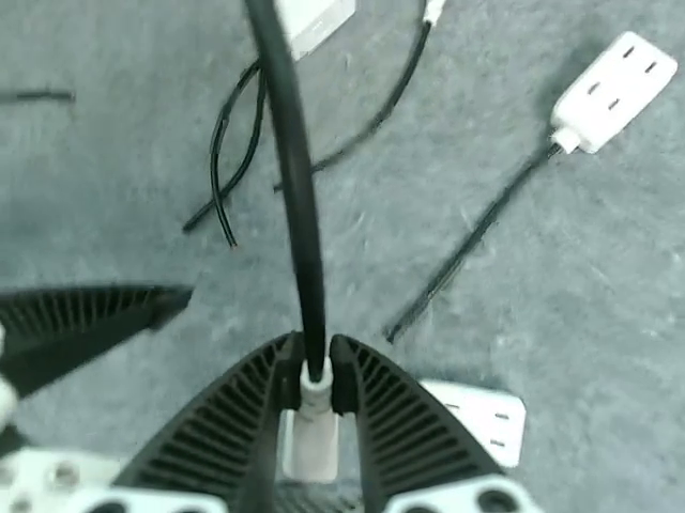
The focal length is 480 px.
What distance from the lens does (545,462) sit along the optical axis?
22.2 centimetres

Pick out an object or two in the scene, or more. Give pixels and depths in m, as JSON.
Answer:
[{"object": "white outlet socket", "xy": [612, 90], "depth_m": 0.218}]

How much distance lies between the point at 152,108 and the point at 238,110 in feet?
0.187

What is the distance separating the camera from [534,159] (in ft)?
0.788

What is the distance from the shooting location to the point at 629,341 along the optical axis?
0.721ft

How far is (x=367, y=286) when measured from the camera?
250 mm

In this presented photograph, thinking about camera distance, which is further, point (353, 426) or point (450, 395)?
point (353, 426)

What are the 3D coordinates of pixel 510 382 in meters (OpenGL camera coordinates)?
(0.073, -0.059, -0.229)

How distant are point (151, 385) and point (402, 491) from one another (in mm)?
226

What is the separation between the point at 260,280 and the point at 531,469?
0.163 m

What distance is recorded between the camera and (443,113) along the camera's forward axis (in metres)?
0.254

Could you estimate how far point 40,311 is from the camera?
127mm

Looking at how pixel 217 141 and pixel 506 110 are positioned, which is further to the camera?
pixel 217 141

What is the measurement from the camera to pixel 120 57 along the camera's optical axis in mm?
306

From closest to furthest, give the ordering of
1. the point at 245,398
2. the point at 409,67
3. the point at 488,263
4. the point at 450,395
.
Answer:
the point at 245,398
the point at 450,395
the point at 488,263
the point at 409,67

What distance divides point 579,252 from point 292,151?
7.27 inches

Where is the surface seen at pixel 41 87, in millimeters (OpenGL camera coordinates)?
(-207, 112, -318)

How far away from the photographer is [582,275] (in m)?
0.228
